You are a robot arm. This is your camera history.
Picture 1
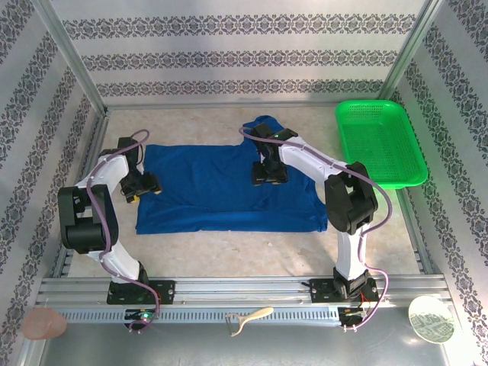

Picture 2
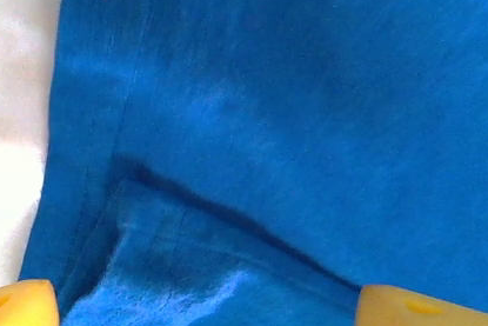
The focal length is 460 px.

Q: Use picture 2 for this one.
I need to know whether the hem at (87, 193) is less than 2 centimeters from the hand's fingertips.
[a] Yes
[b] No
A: [b]
